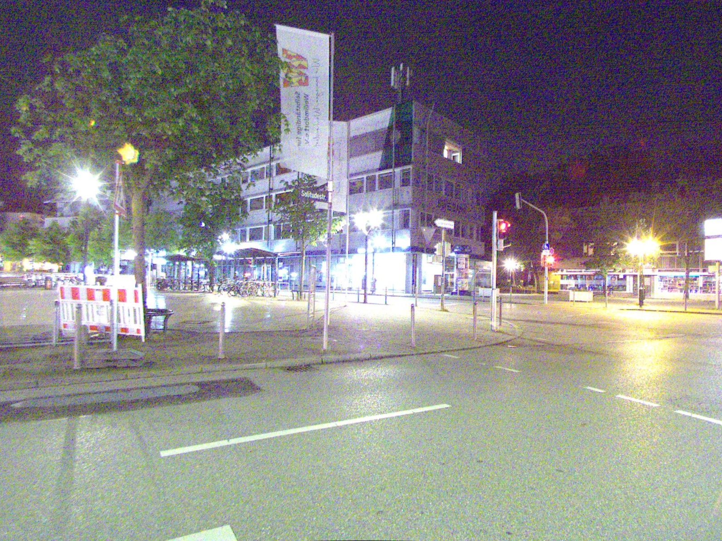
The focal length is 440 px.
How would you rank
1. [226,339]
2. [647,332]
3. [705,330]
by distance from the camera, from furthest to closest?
1. [705,330]
2. [647,332]
3. [226,339]

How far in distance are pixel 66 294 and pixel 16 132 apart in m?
3.07

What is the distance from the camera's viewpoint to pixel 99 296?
29.3ft

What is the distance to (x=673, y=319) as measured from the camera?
17357 mm

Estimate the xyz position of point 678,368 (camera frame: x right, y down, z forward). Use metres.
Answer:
(5.25, 1.56, 7.27)

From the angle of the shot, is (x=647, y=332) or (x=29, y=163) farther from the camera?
(x=647, y=332)

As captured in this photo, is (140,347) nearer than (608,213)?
Yes

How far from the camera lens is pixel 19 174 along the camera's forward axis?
819cm

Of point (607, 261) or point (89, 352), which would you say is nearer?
point (89, 352)

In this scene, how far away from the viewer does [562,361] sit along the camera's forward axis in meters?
7.84

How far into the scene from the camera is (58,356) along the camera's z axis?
7.04 meters

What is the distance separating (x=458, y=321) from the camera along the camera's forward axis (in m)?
13.9

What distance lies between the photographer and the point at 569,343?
33.7 feet

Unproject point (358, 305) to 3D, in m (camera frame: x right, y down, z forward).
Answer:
(-0.13, 1.40, 18.51)

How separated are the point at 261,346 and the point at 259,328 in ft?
9.17

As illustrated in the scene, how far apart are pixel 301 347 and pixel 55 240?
67.9m

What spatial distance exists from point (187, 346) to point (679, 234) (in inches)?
1781

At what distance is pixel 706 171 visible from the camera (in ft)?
124

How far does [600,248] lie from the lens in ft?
142

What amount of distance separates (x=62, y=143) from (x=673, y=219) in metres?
43.4

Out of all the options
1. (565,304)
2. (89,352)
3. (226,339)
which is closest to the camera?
(89,352)

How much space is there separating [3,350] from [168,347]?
2.46 m

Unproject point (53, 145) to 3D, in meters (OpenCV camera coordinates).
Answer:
(-5.45, -2.12, 7.95)
